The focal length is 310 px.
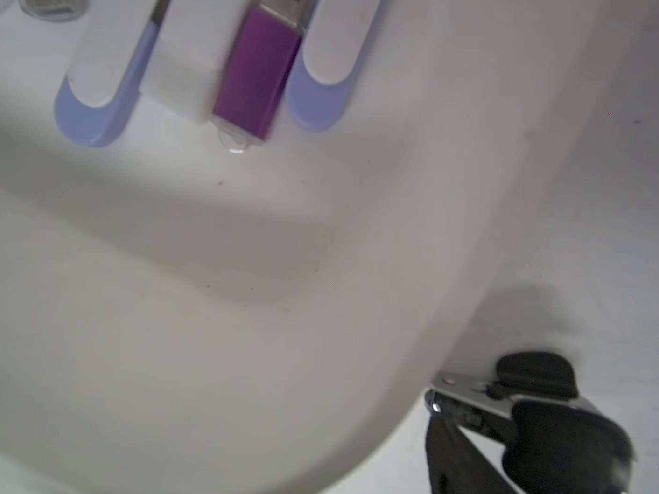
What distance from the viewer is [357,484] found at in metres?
0.129

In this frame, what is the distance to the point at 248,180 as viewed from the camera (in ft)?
0.354

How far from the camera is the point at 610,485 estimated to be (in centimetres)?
8.7

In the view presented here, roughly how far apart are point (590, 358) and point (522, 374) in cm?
2.7

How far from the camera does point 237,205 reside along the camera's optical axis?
10.9cm

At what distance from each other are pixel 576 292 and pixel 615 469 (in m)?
0.052

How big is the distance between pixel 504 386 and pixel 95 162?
6.43 inches

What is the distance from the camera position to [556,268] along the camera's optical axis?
4.53 inches

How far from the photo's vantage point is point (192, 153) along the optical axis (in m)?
0.106

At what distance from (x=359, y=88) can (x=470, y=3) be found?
0.136ft

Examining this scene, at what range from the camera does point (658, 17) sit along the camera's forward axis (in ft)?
0.341

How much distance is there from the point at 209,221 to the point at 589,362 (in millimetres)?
148

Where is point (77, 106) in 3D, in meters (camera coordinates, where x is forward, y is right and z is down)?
(0.094, -0.078, -0.041)

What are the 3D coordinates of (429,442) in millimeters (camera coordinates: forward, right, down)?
(100, 32, 58)

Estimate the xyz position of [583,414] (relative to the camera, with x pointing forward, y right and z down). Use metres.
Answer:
(0.088, 0.069, 0.043)

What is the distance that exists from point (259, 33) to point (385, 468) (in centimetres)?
15.5

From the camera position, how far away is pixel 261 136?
101mm

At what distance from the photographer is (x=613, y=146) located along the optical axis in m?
0.109

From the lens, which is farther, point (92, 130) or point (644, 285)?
point (644, 285)
